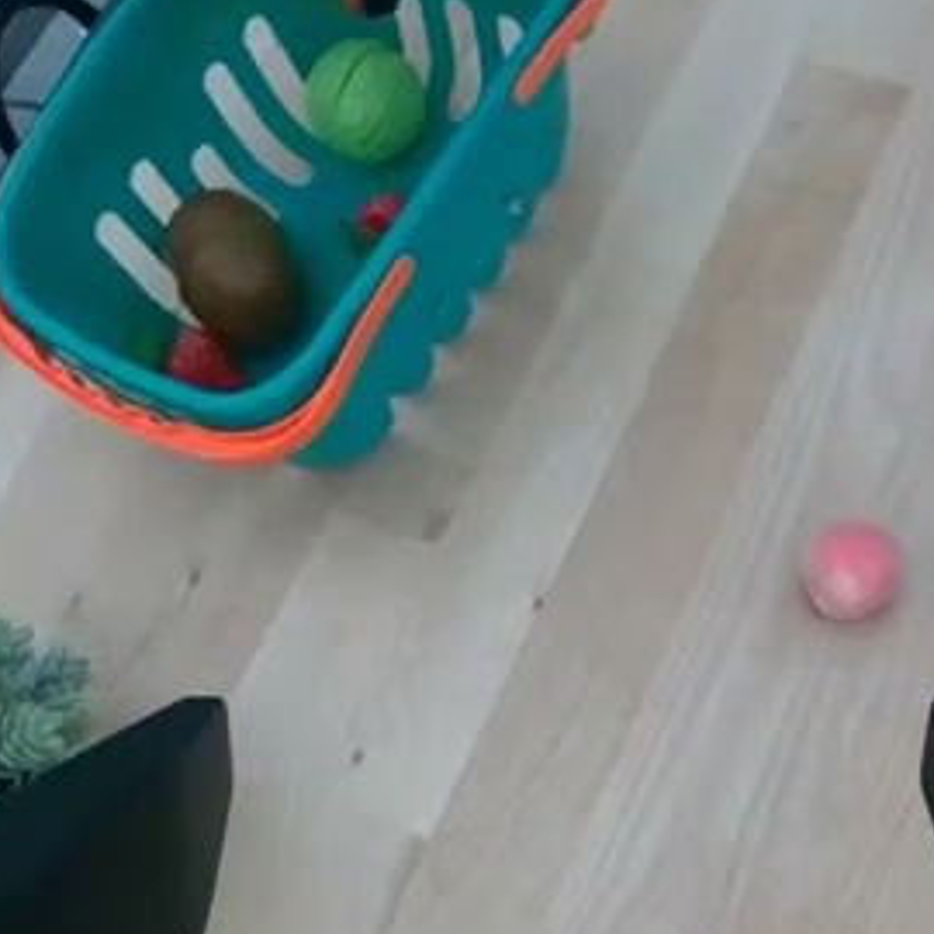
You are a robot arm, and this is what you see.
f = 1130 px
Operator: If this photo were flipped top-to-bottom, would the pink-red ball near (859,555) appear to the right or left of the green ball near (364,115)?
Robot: Right
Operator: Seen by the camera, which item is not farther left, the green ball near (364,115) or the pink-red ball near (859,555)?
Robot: The pink-red ball
